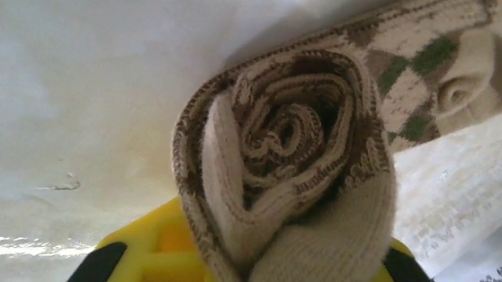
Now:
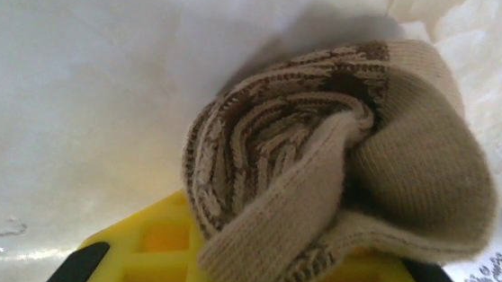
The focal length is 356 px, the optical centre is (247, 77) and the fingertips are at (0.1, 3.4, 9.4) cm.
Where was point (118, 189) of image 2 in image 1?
[158, 159]
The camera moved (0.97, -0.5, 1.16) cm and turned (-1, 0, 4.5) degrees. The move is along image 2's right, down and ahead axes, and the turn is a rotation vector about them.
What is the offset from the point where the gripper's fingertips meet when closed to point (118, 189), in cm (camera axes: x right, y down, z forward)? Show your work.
Same point in image 1: (158, 159)
Lens distortion: small
Corrected for the turn = (158, 159) rotated by (1, 0, -4.5) degrees = (165, 159)
Parallax in x = 165 - 118 = 47 px
Pixels from centre = 165 - 247 = -82 px
Depth = (focal length * move right - pixels from centre * move ahead) / parallax = (356 * 0.97 - (-82) * 1.16) / 47 = (345.32 - (-95.12)) / 47 = 440.44 / 47 = 9.4 cm
Right of the camera = (x - centre x) * depth / focal length = (118 - 247) * 9.4 / 356 = -3.4 cm
Down from the camera = (y - centre y) * depth / focal length = (189 - 77) * 9.4 / 356 = 3.0 cm
From the fingertips = (right, down, depth) - fingertips = (-3.4, 3.0, 9.4) - (0.1, 3.4, 9.4) = (-3.5, -0.4, 0.0) cm
Between the fingers? maybe
